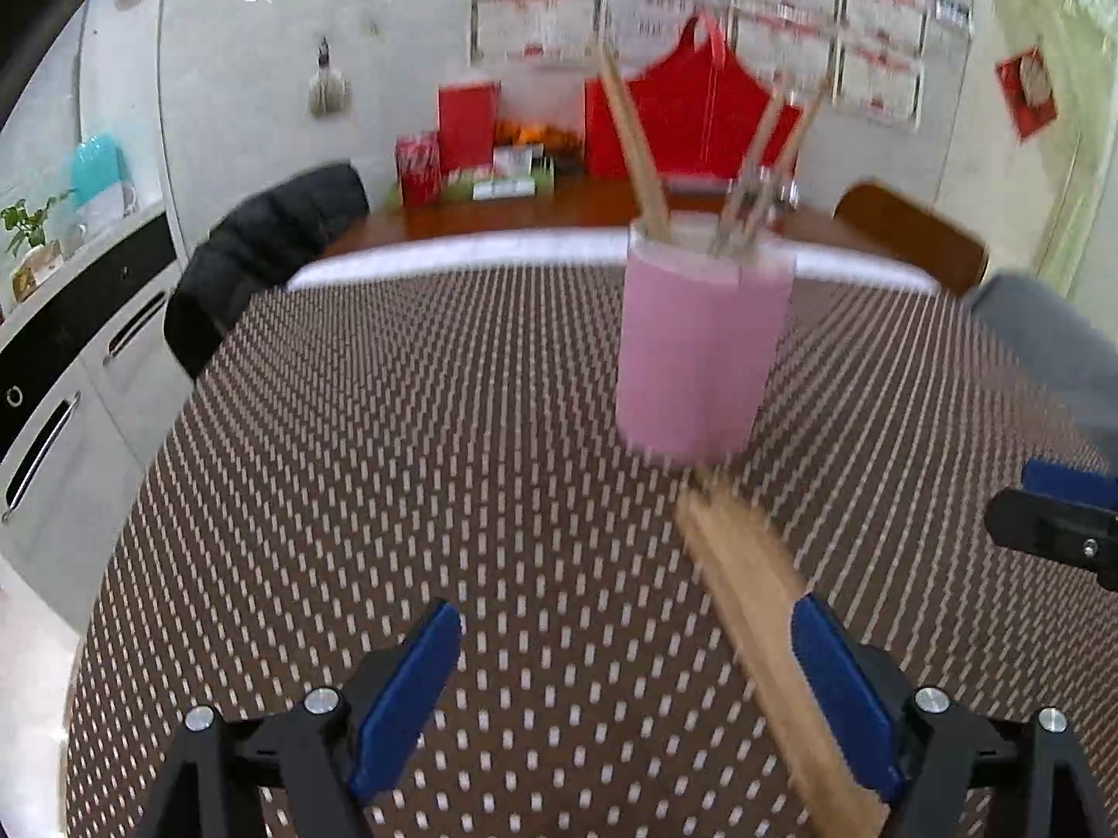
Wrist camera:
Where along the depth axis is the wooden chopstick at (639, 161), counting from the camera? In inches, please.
Approximately 8.1 in.
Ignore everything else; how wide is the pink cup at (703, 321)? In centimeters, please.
About 7.7 cm.
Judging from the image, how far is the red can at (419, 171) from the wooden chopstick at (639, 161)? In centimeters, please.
My estimate is 57.5 cm.
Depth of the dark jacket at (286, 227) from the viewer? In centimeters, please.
It's about 48.9 cm away.
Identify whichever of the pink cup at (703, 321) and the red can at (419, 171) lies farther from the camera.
the red can
